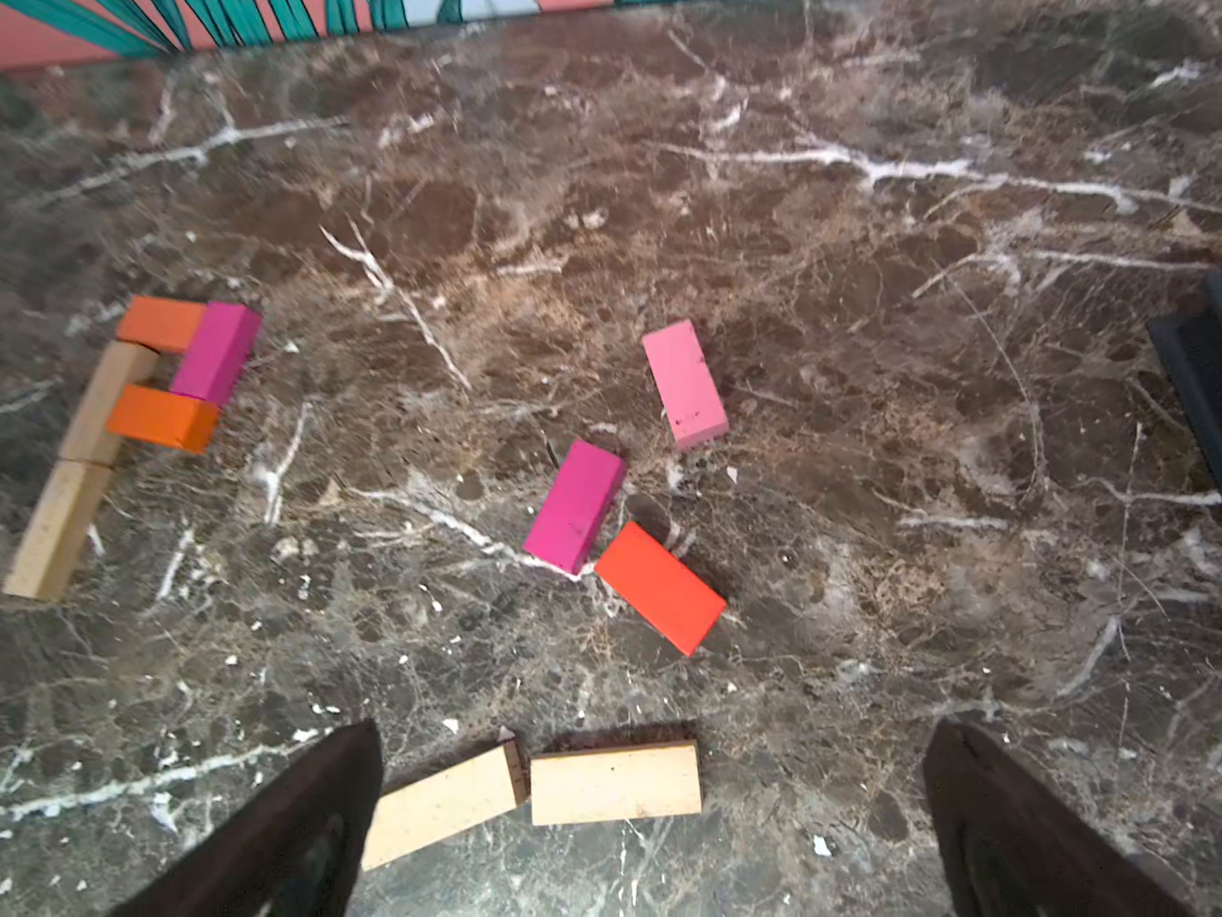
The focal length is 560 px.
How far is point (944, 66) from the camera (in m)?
0.351
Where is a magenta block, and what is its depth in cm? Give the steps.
Pixel: (225, 337)
Edge pixels: (196, 398), (238, 305)
Span in pixels = sqrt((238 - 196)^2 + (398 - 305)^2) = 102 px
Physical span: about 6.0 cm
Distance from the camera = focal length * physical span / span in pixels = 560 * 6.0 / 102 = 32.9 cm
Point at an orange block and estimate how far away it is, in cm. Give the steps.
Pixel: (153, 416)
Edge pixels: (114, 406), (212, 429)
Span in pixels = sqrt((212 - 114)^2 + (429 - 406)^2) = 101 px
Physical span: about 6.6 cm
Distance from the camera = focal length * physical span / span in pixels = 560 * 6.6 / 101 = 36.6 cm
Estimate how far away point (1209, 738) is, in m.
0.231
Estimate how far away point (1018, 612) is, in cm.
25.5
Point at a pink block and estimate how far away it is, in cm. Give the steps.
Pixel: (585, 485)
Edge pixels: (549, 493), (603, 519)
Span in pixels = sqrt((603 - 549)^2 + (519 - 493)^2) = 60 px
Physical span: about 3.1 cm
Distance from the camera = focal length * physical span / span in pixels = 560 * 3.1 / 60 = 28.9 cm
